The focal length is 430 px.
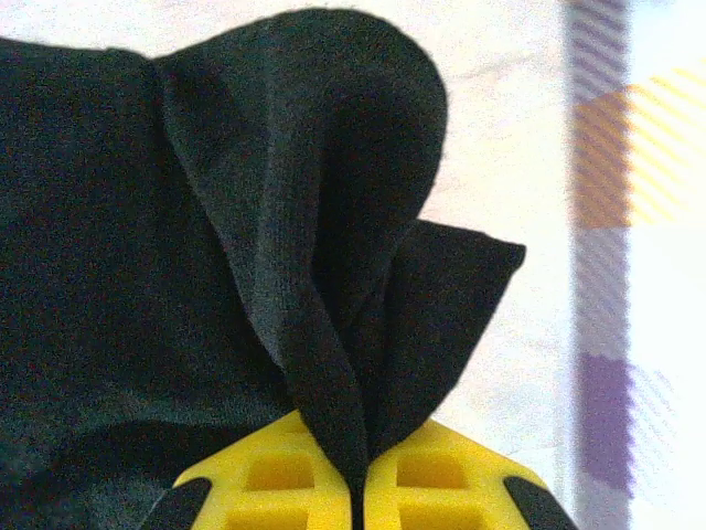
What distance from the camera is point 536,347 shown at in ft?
0.750

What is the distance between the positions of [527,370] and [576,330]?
0.180 feet

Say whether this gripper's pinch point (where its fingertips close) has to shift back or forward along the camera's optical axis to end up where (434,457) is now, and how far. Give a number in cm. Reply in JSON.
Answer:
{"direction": "back", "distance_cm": 2.3}

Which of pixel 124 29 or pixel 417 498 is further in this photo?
pixel 124 29

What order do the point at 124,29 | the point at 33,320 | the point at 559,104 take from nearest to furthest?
1. the point at 33,320
2. the point at 124,29
3. the point at 559,104

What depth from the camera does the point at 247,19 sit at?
17.1 cm

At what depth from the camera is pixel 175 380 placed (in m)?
0.142

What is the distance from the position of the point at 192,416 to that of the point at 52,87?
0.115 meters

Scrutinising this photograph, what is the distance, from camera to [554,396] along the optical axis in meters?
0.235

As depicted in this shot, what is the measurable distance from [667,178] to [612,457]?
0.182m

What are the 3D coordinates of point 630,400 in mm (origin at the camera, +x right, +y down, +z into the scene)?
(183, 87, 278)

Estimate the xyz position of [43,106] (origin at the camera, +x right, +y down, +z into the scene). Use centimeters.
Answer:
(-9.6, -5.1, 13.6)

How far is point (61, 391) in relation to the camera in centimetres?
13.8

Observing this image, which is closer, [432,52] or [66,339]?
[66,339]

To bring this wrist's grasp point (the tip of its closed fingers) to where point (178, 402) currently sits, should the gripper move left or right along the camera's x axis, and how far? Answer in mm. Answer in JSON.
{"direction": "left", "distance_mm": 57}

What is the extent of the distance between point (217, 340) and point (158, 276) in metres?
0.029

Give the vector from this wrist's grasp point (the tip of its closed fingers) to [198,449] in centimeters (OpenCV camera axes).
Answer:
(-5.1, 2.6, 5.1)

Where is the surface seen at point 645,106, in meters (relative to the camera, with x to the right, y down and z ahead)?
(0.183, -0.098, 0.263)

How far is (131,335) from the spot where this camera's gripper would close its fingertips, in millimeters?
88

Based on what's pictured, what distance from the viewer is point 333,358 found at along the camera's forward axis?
68 millimetres

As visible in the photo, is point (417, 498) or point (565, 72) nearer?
point (417, 498)

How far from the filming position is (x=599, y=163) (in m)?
0.260

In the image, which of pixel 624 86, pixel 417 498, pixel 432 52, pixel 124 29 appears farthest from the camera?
pixel 624 86

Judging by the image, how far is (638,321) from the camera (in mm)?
273

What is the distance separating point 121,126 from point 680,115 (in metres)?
0.288

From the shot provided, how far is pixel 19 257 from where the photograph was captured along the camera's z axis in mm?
134

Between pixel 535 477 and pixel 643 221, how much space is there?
0.870ft
